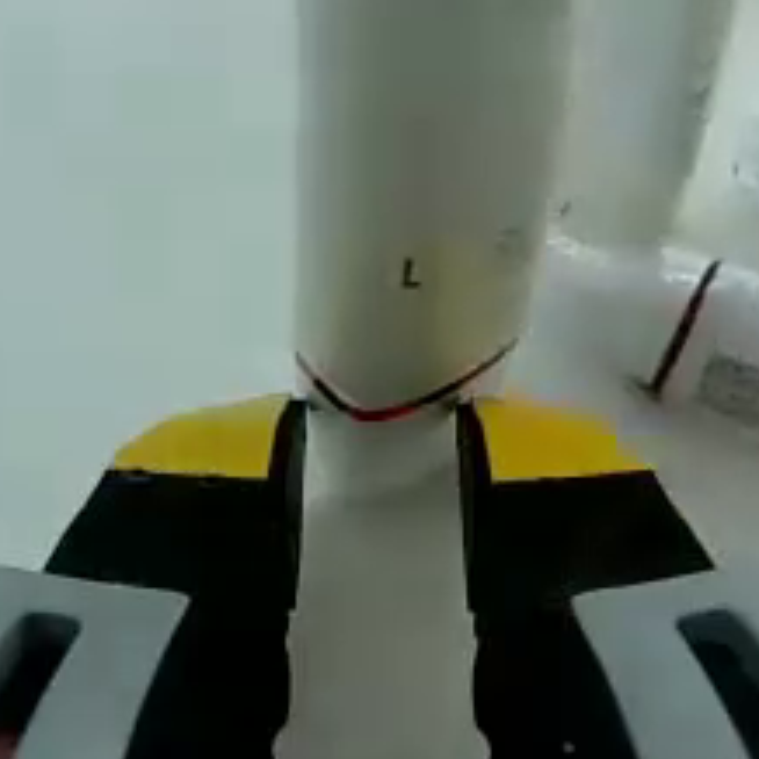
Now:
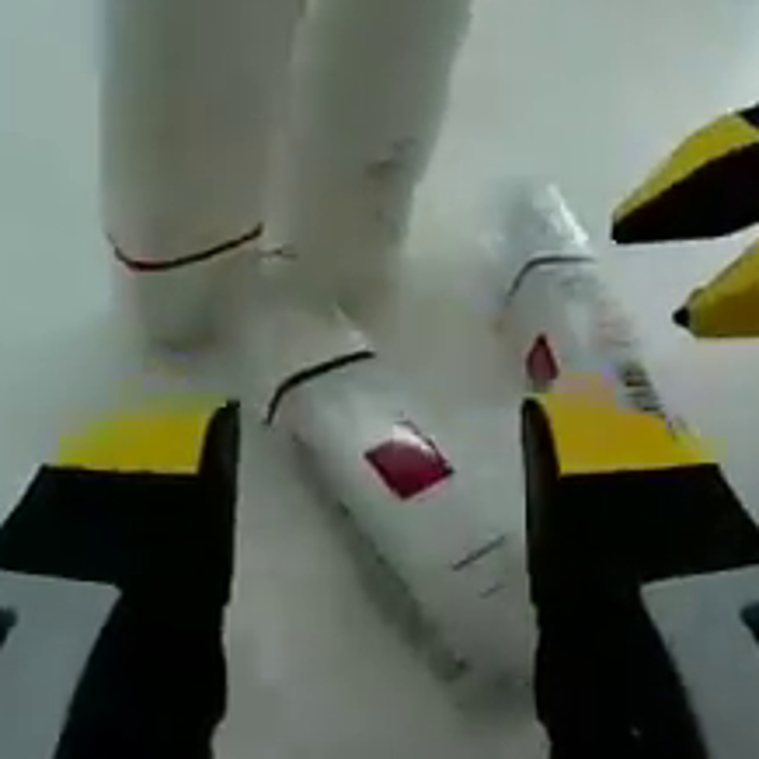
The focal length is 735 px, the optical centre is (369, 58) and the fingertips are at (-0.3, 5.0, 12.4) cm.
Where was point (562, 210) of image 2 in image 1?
out of view
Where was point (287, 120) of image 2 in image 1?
[581, 42]
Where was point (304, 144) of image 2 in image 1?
[594, 77]
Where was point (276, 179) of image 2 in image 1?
[573, 113]
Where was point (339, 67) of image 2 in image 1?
out of view
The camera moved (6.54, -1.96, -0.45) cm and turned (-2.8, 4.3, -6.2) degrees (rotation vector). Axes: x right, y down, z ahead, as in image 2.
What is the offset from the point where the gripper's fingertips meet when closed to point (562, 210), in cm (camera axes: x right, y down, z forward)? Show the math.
Same point in image 1: out of view, so can't triangulate
Depth by eye ≈ 23.1 cm
Right of the camera ≈ 6.3 cm
Down from the camera ≈ 5.0 cm
From the fingertips = (right, down, depth) − fingertips = (6.3, 5.0, 23.1) − (-0.3, 5.0, 12.4) = (6.6, 0.0, 10.7) cm
If I closed now, would that point be between the fingertips? no
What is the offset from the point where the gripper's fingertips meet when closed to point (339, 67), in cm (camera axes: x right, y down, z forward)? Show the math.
Same point in image 1: out of view, so can't triangulate
Depth by eye ≈ 17.8 cm
Right of the camera = (x − centre x) × depth ÷ focal length = (339 − 369) × 17.8 ÷ 735 = -0.7 cm
Down from the camera = (y − centre y) × depth ÷ focal length = (67 − 58) × 17.8 ÷ 735 = 0.2 cm
From the fingertips = (right, down, depth) − fingertips = (-0.7, 0.2, 17.8) − (-0.3, 5.0, 12.4) = (-0.4, -4.8, 5.4) cm
If I closed now, would that point be between the fingertips? no
